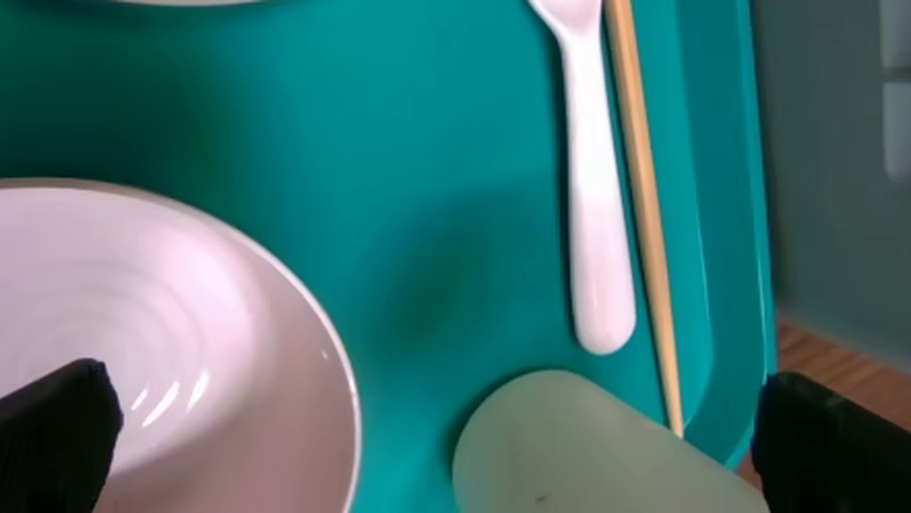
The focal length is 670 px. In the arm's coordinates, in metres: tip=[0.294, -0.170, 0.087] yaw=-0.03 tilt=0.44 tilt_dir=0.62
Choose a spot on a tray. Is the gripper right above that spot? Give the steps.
Tray: pixel (337, 112)
Spot straight below the gripper: (312, 218)
Offset right in the picture ≈ 0.008 m
Offset up in the picture ≈ 0.028 m
Picture right, in the arm's axes = (cos(yaw), sin(yaw)) = (cos(-0.03), sin(-0.03)) = (1.000, -0.030)
Picture up, in the arm's axes = (-sin(yaw), cos(yaw)) = (0.030, 1.000)
Move = offset right × picture right + offset up × picture up = 0.008 × (1.000, -0.030) + 0.028 × (0.030, 1.000) = (0.009, 0.028) m
Target = tip + move = (0.294, -0.170) + (0.009, 0.028) = (0.303, -0.142) m
Length of the move = √(0.009² + 0.028²) = 0.029 m
Lined up (within 0.02 m)? 0.029 ≥ 0.02, so no
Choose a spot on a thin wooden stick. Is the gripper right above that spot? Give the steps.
Thin wooden stick: pixel (668, 360)
Spot straight below the gripper: (312, 218)
Offset right in the picture ≈ 0.122 m
Offset up in the picture ≈ -0.061 m
Picture right, in the arm's axes = (cos(yaw), sin(yaw)) = (cos(-0.03), sin(-0.03)) = (1.000, -0.030)
Picture up, in the arm's axes = (-sin(yaw), cos(yaw)) = (0.030, 1.000)
Move = offset right × picture right + offset up × picture up = 0.122 × (1.000, -0.030) + (-0.061) × (0.030, 1.000) = (0.120, -0.065) m
Target = tip + move = (0.294, -0.170) + (0.120, -0.065) = (0.414, -0.235) m
Length of the move = √(0.120² + (-0.065)²) = 0.136 m
Lined up (within 0.02 m)? 0.136 ≥ 0.02, so no
